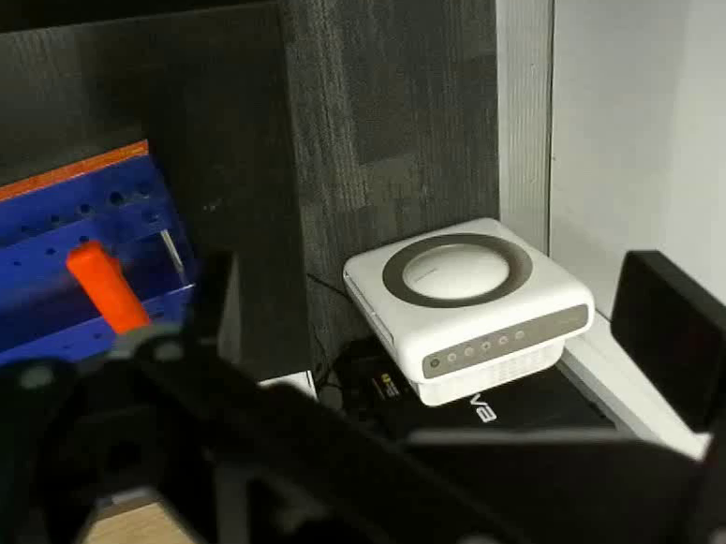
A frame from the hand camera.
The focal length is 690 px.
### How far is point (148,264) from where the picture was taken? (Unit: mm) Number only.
492

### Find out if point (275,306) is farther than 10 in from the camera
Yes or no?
Yes

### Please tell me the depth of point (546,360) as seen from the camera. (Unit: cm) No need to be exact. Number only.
158

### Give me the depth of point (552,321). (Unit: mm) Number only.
1540

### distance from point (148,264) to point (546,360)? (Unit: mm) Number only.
1242

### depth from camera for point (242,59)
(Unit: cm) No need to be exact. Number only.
49

